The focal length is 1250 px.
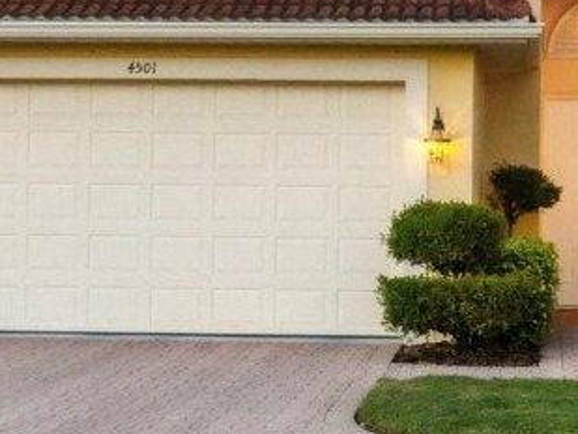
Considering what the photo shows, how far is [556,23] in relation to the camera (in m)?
15.7

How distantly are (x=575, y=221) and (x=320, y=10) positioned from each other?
4843 mm

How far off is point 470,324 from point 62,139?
4.83 m

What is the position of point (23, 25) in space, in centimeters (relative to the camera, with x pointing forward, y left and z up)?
(1286, 261, 192)

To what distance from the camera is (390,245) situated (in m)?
12.0

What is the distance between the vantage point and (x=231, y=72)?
13.0 m

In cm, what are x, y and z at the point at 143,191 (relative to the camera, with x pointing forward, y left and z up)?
(1332, 149, 27)

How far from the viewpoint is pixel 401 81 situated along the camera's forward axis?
12.7m

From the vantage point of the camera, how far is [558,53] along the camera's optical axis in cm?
1563

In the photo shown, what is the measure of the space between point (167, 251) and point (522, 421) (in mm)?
5662

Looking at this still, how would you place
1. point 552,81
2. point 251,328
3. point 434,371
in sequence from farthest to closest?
point 552,81, point 251,328, point 434,371

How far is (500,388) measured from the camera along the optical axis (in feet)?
32.3

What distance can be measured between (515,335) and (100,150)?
478 centimetres

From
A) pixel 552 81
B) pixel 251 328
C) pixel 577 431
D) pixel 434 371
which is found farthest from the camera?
pixel 552 81

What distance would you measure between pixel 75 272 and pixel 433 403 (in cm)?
536

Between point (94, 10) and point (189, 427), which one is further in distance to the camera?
point (94, 10)

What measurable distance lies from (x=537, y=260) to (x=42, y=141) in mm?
5299

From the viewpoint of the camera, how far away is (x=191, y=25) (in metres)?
12.5

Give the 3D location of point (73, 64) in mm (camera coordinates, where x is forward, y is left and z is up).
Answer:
(13275, 2190, 1582)

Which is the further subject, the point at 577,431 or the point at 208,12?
the point at 208,12

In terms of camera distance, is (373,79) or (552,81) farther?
(552,81)

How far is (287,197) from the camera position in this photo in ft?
42.7

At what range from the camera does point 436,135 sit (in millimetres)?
12489
